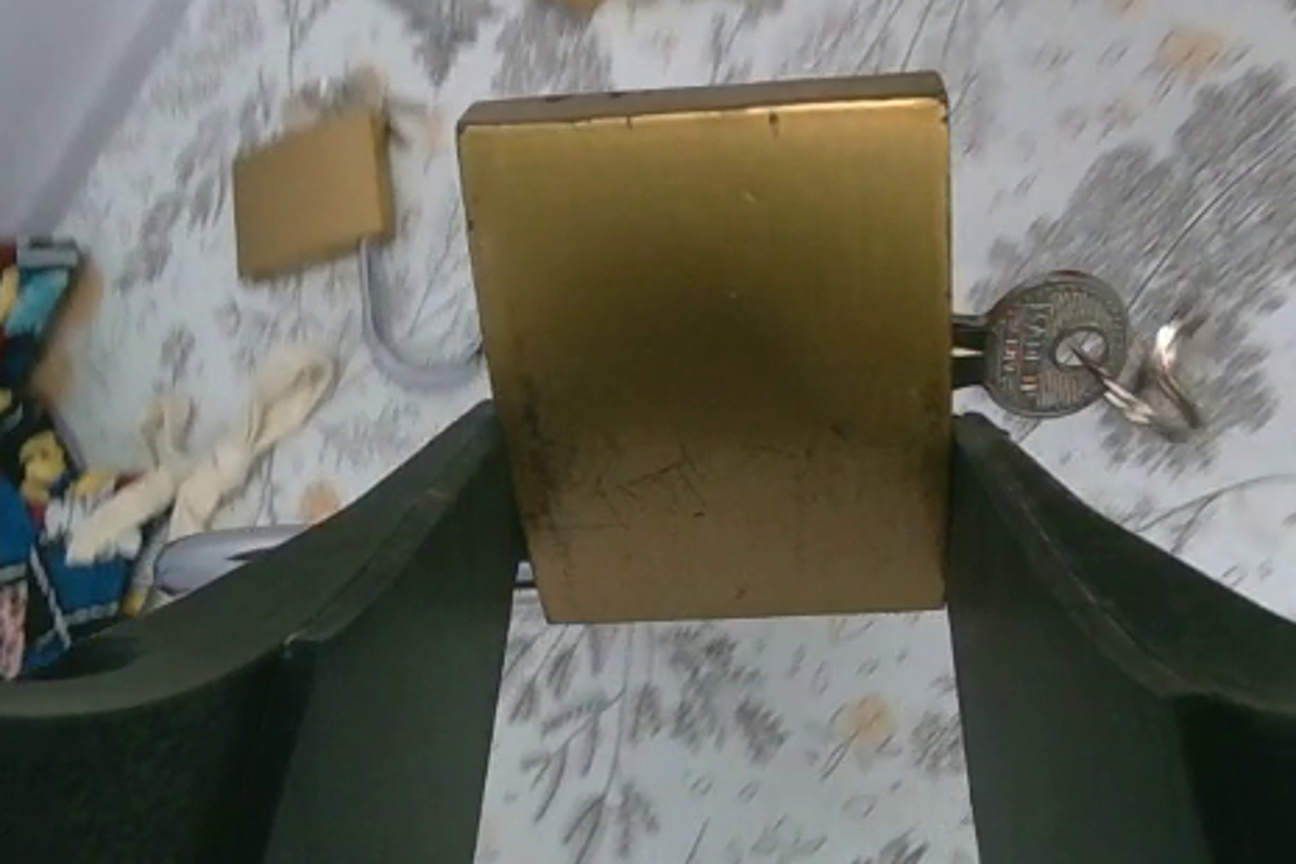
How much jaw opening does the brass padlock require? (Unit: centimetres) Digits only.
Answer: 4.9
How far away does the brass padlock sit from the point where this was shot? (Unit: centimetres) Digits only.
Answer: 12.8
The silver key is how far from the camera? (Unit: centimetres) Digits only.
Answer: 14.0
